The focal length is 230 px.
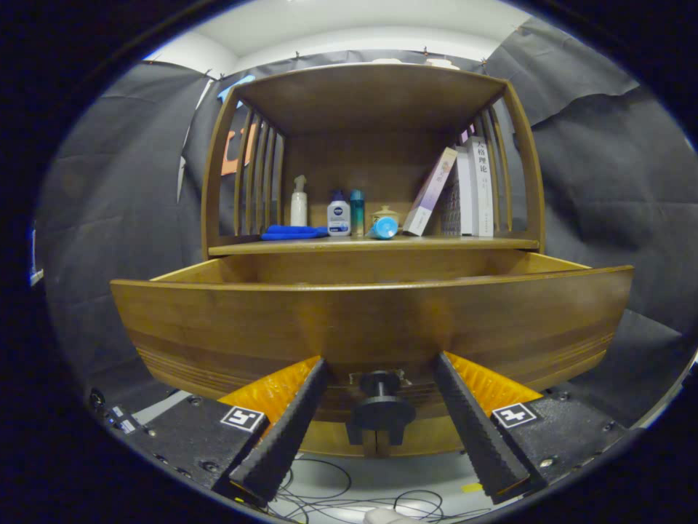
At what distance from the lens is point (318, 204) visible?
650 mm

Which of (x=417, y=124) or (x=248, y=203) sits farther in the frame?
(x=417, y=124)

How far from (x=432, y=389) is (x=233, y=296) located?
0.166m

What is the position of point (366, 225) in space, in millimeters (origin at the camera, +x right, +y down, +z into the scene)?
(46, -115, 645)

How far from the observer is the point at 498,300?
12.7 cm

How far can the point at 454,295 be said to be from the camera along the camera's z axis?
0.420 feet

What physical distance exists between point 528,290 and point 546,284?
0.018m

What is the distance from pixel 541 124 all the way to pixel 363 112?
826 mm

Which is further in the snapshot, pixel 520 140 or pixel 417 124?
pixel 417 124

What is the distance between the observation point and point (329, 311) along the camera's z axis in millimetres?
136

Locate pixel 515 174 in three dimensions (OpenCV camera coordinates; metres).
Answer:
(0.705, -0.452, 0.758)

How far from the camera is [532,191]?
0.280 metres

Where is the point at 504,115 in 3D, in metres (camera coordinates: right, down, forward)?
(0.714, -0.837, 0.708)

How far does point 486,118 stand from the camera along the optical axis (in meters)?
0.370

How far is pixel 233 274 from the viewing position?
37.0 cm

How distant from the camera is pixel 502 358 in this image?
138 millimetres

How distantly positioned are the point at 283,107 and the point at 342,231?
41.6 centimetres

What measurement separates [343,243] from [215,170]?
0.927 feet

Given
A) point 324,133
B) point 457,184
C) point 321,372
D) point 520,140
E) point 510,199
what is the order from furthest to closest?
point 324,133 > point 457,184 > point 510,199 > point 520,140 > point 321,372

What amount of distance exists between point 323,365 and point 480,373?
3.76 inches

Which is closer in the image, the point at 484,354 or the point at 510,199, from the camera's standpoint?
the point at 484,354

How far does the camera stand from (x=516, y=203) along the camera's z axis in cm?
77.2

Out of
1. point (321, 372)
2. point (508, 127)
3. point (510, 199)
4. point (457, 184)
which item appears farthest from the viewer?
point (508, 127)
